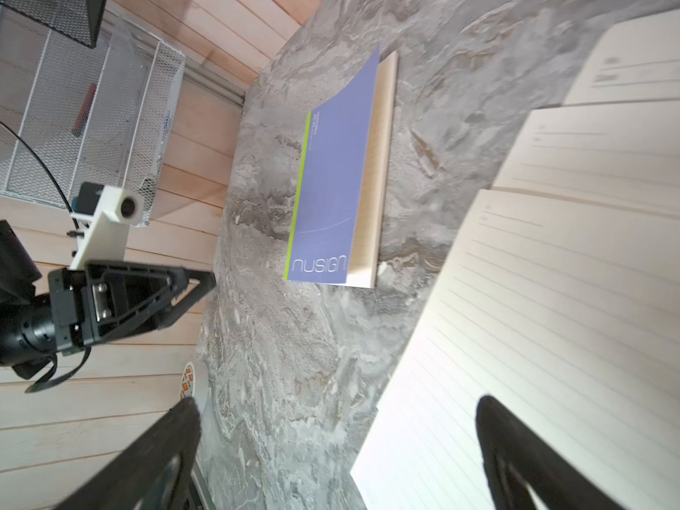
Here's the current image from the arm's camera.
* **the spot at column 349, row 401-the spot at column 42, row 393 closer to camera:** the spot at column 349, row 401
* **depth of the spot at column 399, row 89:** 27 cm
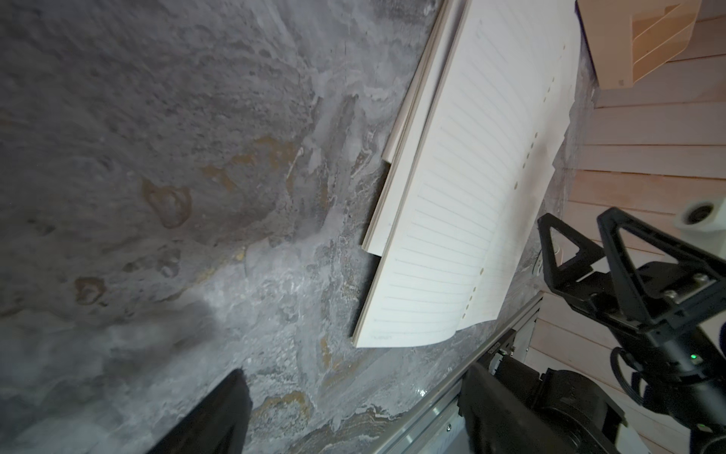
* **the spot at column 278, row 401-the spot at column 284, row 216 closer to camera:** the spot at column 284, row 216
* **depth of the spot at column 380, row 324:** 17 cm
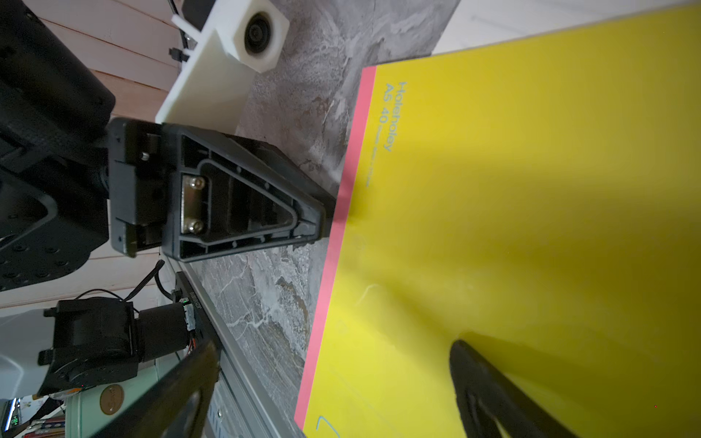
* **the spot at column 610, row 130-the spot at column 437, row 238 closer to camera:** the spot at column 610, row 130
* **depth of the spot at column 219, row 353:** 30 cm
